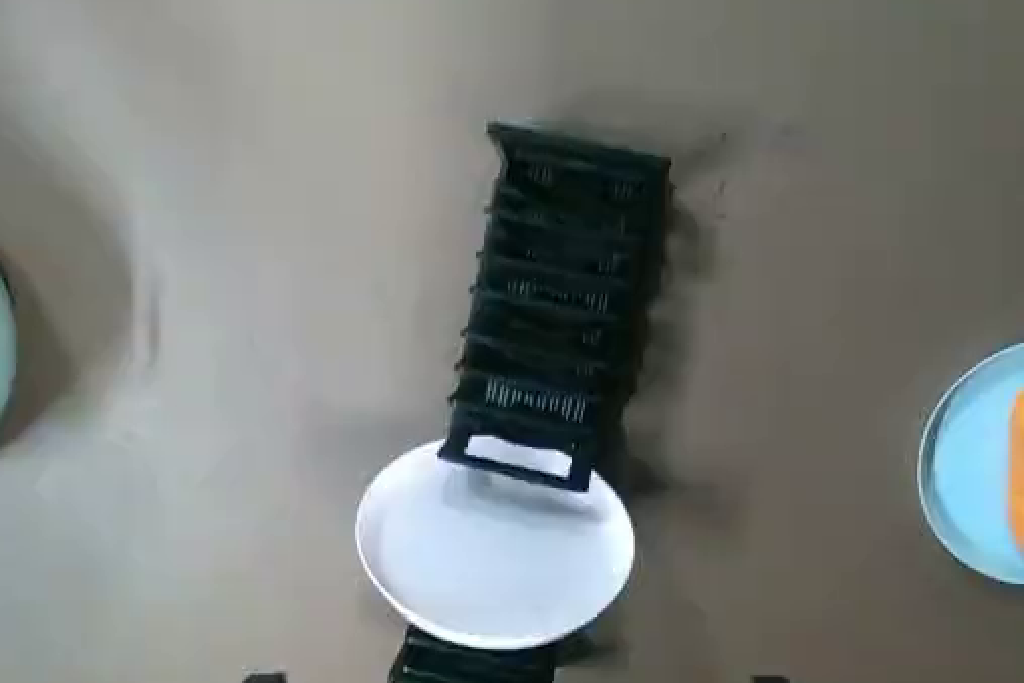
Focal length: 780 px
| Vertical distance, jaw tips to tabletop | 44.4 centimeters. |
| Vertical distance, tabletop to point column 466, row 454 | 5.8 centimeters. |
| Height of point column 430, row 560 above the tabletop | 11.1 centimeters. |
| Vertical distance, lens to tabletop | 58.8 centimeters. |
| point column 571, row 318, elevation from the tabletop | 3.8 centimeters. |
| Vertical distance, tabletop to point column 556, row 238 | 3.0 centimeters. |
